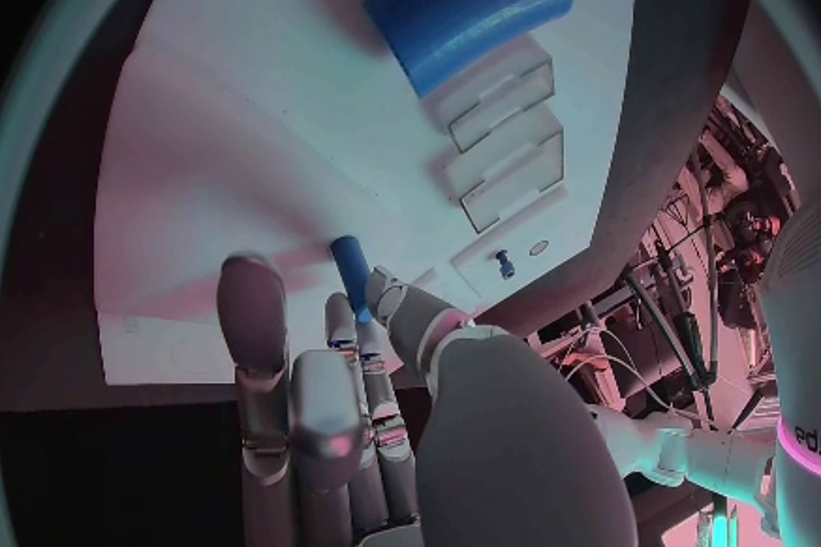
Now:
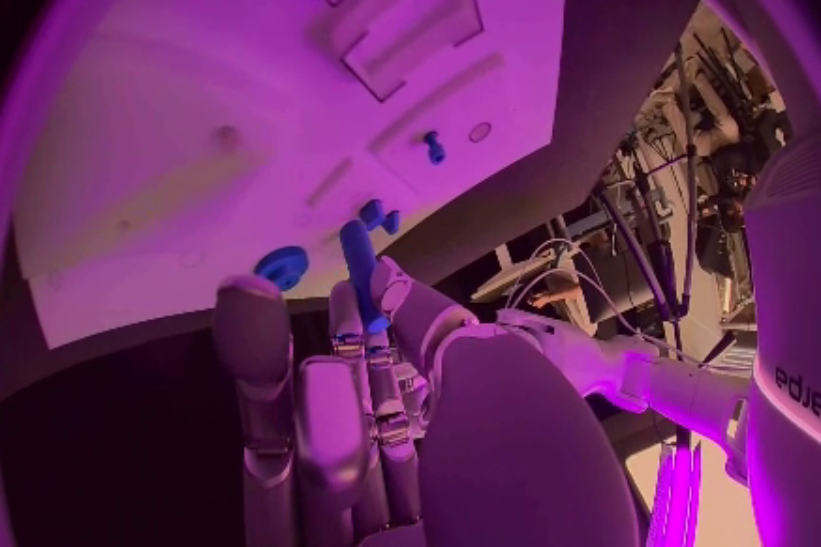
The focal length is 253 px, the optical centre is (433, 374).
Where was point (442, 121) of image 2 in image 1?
[513, 242]
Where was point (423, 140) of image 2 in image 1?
[495, 257]
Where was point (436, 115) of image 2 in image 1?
[510, 238]
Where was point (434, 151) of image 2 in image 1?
[506, 269]
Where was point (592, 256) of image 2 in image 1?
[619, 333]
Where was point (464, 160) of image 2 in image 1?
[523, 271]
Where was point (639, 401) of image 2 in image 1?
[675, 474]
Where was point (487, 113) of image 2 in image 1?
[547, 233]
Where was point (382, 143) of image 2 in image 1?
[462, 260]
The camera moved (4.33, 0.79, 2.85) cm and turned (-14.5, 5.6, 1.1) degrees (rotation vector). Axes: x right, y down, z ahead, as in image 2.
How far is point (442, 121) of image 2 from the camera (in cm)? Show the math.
In image 1: (513, 242)
Lens distortion: too large to triangulate
Estimated depth ≈ 15.8 cm
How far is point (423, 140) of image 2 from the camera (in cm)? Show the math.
In image 1: (495, 257)
Lens distortion: too large to triangulate
Estimated depth ≈ 17.3 cm
